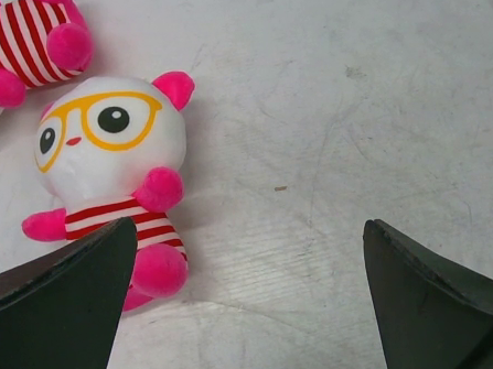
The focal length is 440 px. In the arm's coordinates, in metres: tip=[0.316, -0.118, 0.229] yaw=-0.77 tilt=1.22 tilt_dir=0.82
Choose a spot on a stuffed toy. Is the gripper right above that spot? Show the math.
Stuffed toy: pixel (111, 140)
Spot straight below the gripper: (277, 285)
Error right in the image ≈ -0.113 m
Error up in the image ≈ 0.091 m
Image right, in the arm's axes = (cos(yaw), sin(yaw)) = (cos(-0.77), sin(-0.77)) = (0.718, -0.696)
Image up, in the arm's axes = (-sin(yaw), cos(yaw)) = (0.696, 0.718)
Move = error right · image right + error up · image up = -0.113 · (0.718, -0.696) + 0.091 · (0.696, 0.718) = (-0.018, 0.144) m
Goal = tip + move = (0.316, -0.118) + (-0.018, 0.144) = (0.298, 0.026) m
Length of the move = √((-0.018)² + 0.144²) = 0.145 m
Lined up (within 0.02 m)? 0.145 ≥ 0.02, so no
